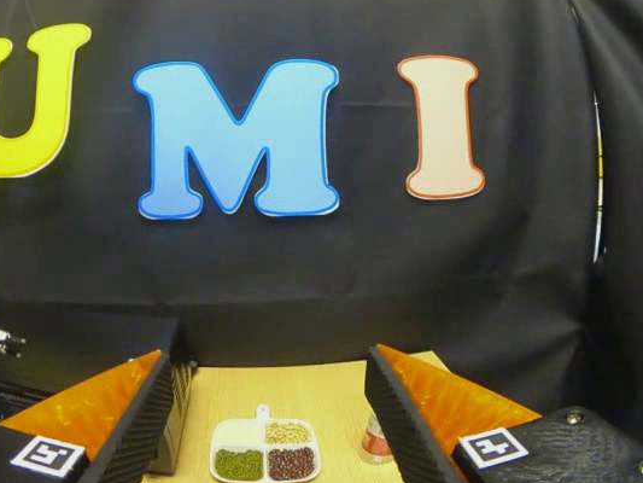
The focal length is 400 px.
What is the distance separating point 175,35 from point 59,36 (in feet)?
0.735

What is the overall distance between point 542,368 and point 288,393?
2.057 feet

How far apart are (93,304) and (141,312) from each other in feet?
0.315

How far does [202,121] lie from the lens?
565mm

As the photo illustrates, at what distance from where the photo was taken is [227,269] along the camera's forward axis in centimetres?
64.6

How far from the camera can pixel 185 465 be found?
44.6 centimetres

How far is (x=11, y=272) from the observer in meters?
0.559

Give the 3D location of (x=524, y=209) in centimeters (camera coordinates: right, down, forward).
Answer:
(42.3, -6.0, 71.5)

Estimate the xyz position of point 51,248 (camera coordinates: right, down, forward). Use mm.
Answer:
(-480, 29, 569)

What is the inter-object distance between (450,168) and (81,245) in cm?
68.4

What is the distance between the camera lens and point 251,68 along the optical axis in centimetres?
56.2

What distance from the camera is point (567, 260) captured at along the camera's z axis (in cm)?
75.3

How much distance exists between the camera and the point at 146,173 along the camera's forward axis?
0.573 meters

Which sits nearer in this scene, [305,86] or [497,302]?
[305,86]

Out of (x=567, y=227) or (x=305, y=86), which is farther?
(x=567, y=227)

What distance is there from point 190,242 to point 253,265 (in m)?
0.118

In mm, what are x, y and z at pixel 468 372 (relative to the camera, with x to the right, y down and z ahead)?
(342, 341, 785)

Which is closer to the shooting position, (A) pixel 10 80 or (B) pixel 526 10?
(A) pixel 10 80

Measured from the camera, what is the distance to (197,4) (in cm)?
51.1

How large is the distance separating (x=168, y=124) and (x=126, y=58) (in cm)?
15.9

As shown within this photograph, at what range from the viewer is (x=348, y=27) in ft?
1.884
